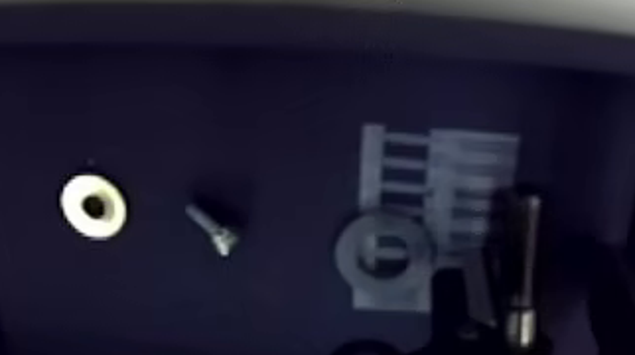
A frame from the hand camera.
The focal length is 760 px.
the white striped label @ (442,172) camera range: 17 cm
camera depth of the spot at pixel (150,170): 18 cm
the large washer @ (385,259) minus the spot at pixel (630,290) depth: 4 cm
